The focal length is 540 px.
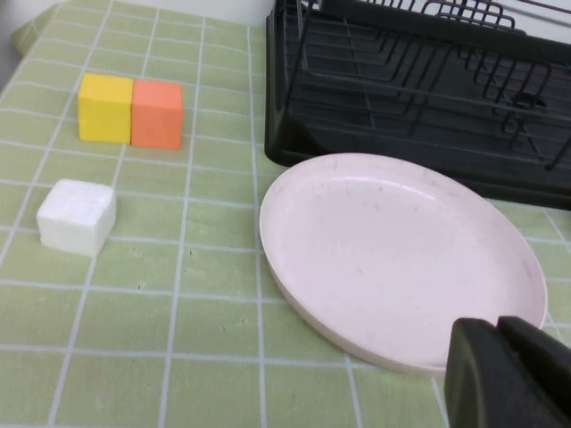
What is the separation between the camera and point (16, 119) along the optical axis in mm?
408

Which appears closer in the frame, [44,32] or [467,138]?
[467,138]

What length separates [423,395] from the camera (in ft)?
0.970

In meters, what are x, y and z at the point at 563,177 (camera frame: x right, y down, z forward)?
(0.234, -0.037, 0.452)

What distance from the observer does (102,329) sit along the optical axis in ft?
0.946

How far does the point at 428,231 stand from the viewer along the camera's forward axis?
40.3cm

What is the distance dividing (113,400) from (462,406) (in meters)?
0.204

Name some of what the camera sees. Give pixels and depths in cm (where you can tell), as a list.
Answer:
- rack [420,90]
- white cube [76,217]: 30.8 cm

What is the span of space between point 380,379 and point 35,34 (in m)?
0.536

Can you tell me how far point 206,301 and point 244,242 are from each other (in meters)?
0.057

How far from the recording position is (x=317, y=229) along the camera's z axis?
38.0 cm

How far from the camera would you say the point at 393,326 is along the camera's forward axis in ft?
1.074

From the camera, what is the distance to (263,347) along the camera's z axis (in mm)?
299

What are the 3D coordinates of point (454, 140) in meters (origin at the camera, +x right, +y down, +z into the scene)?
(0.147, -0.070, 0.463)

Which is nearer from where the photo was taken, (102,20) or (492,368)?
(492,368)

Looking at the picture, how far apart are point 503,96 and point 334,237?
0.292m

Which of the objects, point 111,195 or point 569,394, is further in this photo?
point 111,195

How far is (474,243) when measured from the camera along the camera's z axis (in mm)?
402
